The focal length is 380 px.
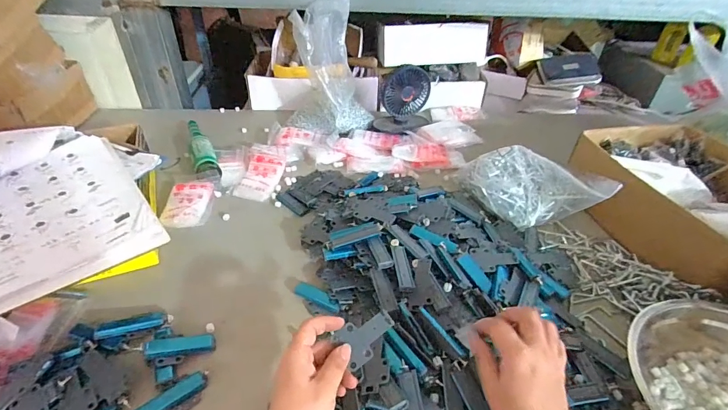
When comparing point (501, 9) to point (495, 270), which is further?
point (501, 9)

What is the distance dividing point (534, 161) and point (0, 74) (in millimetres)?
1031

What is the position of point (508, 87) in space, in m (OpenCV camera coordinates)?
(0.449, -0.367, 1.189)

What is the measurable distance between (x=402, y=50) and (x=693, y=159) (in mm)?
851

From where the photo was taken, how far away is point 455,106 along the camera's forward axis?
1060mm

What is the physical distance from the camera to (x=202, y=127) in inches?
36.70

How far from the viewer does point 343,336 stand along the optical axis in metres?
0.408

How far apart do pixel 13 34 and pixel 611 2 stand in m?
1.347

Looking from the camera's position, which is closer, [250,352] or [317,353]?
[317,353]

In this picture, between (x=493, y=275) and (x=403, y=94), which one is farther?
(x=403, y=94)

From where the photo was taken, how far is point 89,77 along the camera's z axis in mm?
983

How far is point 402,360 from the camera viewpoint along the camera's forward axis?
0.447 m

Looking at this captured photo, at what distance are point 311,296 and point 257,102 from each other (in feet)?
2.176

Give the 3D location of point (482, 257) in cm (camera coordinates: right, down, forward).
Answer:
(17.7, 7.8, 57.0)

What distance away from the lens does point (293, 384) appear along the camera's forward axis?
0.347m

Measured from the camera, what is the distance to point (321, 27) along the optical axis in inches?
31.15

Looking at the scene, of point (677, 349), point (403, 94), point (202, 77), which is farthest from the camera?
point (202, 77)

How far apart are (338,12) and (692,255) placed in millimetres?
759

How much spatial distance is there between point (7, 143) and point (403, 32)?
106.4 cm

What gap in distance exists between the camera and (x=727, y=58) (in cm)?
72.5

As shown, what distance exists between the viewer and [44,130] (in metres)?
0.621

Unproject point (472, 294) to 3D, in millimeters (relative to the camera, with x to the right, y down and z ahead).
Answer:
(147, 121, 517)

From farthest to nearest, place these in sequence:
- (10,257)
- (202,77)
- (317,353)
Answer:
(202,77) → (10,257) → (317,353)
